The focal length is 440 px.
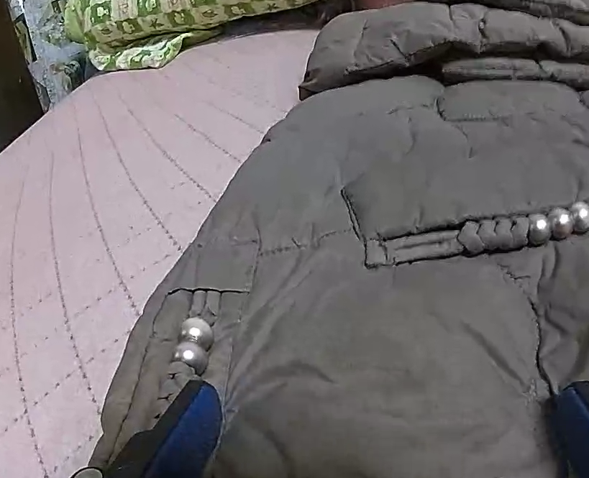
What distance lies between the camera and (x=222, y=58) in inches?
22.81

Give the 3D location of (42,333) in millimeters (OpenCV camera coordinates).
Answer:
(-130, 44, 195)

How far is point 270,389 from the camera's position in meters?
0.114

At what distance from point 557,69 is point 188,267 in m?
0.275

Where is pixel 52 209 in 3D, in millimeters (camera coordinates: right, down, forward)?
(-195, -25, 314)

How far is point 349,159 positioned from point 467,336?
106mm

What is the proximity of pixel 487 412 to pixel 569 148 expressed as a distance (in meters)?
0.138

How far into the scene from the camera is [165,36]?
0.670 m

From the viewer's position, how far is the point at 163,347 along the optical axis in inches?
5.27

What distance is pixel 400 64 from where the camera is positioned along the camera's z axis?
0.941 ft

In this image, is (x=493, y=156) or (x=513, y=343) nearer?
(x=513, y=343)

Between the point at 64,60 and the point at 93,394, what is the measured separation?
96.8 cm

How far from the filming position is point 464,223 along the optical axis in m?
0.145

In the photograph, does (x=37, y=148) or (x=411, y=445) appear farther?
(x=37, y=148)

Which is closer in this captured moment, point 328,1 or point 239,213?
point 239,213

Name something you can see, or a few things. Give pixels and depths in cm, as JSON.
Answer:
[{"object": "pink bed cover", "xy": [34, 249], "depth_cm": 26.7}, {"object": "grey-brown quilted jacket", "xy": [538, 285], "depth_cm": 12.0}]

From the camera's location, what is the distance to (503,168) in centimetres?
16.6

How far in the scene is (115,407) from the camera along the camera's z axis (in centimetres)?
12.3
